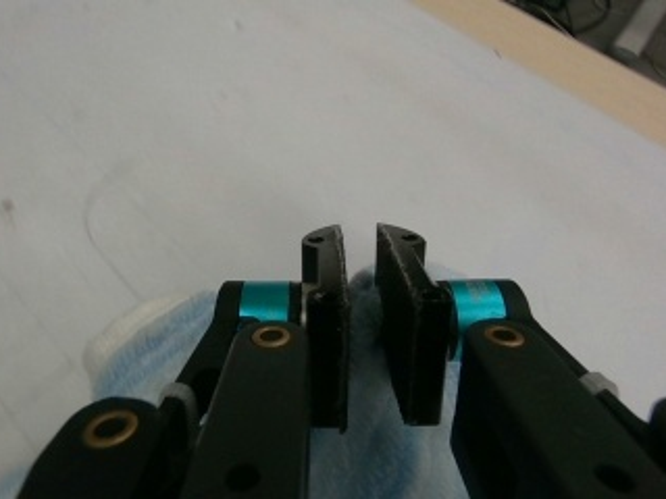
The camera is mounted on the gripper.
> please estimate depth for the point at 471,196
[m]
0.203 metres
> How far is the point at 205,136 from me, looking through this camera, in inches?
8.3 inches
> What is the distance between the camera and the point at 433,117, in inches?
8.9 inches
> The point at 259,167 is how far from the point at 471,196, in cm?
9.6 centimetres
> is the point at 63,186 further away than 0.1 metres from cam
Yes
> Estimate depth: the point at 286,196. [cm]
19.6 centimetres
